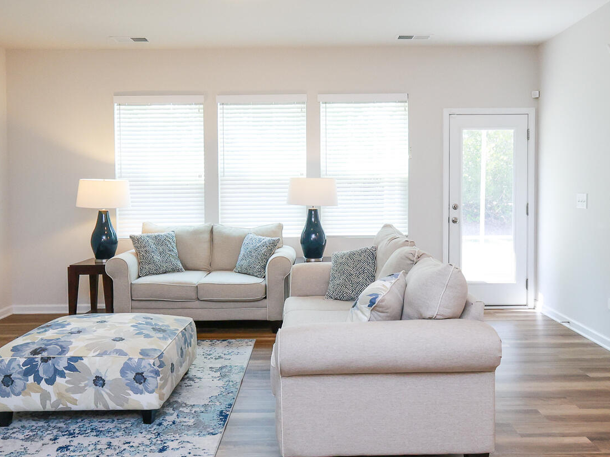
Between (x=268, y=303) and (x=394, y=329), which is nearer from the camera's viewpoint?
(x=394, y=329)

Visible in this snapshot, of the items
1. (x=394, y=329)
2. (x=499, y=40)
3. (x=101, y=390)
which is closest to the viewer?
(x=394, y=329)

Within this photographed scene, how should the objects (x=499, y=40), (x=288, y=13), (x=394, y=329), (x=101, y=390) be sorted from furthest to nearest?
(x=499, y=40) > (x=288, y=13) > (x=101, y=390) > (x=394, y=329)

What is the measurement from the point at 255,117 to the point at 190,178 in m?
0.92

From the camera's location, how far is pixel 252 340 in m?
4.93

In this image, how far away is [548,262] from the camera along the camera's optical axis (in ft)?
18.7

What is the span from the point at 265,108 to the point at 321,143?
0.68m

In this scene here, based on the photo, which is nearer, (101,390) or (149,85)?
(101,390)

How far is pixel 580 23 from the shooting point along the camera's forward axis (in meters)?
4.85

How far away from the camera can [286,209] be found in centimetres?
600

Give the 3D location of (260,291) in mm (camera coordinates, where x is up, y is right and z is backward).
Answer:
(-539, -391, -5158)

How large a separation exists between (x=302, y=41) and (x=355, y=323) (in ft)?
12.2

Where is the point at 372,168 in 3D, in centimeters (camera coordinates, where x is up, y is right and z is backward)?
(62, 70, -597)

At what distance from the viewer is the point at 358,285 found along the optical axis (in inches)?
167

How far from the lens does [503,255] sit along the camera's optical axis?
19.6 ft

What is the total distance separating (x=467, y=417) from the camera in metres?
2.55

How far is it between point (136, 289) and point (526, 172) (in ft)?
13.0

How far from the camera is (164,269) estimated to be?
544 cm

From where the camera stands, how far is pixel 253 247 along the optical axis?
5494 millimetres

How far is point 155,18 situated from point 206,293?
93.5 inches

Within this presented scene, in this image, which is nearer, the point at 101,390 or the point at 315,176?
the point at 101,390

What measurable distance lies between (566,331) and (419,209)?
1775mm

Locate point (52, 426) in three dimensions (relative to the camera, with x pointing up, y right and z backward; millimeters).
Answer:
(-1044, -1343, -3186)
